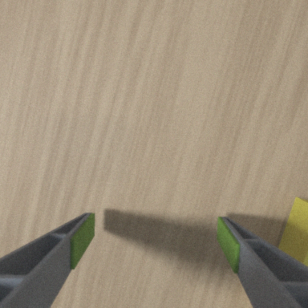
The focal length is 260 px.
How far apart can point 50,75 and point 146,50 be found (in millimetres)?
52

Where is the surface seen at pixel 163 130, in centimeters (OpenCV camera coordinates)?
(0.5, -1.2, 13.8)

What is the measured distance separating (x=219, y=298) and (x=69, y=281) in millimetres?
86

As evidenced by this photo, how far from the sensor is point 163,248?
0.145 metres

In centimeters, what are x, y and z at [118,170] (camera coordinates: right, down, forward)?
(-1.9, 0.9, 14.1)

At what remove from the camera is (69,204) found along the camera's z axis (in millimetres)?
144

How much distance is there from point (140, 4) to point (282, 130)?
99 millimetres

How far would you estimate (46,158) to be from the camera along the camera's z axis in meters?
0.142

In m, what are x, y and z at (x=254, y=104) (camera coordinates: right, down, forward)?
(0.053, -0.026, 0.135)

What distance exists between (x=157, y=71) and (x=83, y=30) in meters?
0.043

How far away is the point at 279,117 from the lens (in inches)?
5.32

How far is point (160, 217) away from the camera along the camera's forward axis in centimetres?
14.3

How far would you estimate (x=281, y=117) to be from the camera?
13.5 cm

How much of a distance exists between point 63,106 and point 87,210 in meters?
0.058

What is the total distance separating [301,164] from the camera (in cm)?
13.7

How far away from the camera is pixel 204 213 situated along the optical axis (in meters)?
0.142

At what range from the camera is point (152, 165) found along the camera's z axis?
0.460 ft
